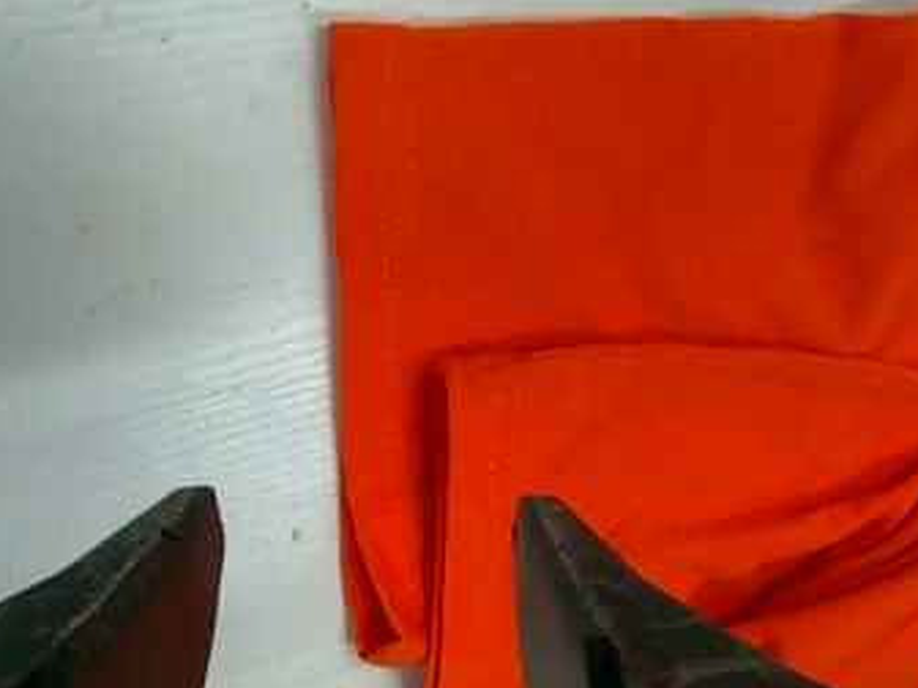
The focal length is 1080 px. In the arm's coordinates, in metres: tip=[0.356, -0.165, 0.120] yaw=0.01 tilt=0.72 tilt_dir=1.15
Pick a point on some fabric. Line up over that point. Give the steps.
Fabric: pixel (889, 320)
Going straight down, the gripper lands at: (227, 371)
Offset right in the picture ≈ 0.180 m
Offset up in the picture ≈ 0.002 m
Picture right, in the arm's axes = (cos(yaw), sin(yaw)) = (cos(0.01), sin(0.01)) = (1.000, 0.010)
Picture up, in the arm's axes = (-sin(yaw), cos(yaw)) = (-0.010, 1.000)
Move = offset right × picture right + offset up × picture up = 0.180 × (1.000, 0.010) + 0.002 × (-0.010, 1.000) = (0.180, 0.004) m
Goal = tip + move = (0.356, -0.165) + (0.180, 0.004) = (0.536, -0.161) m
Distance to move = √(0.180² + 0.004²) = 0.180 m
Lined up to begin with (within 0.02 m)? 0.180 ≥ 0.02, so no
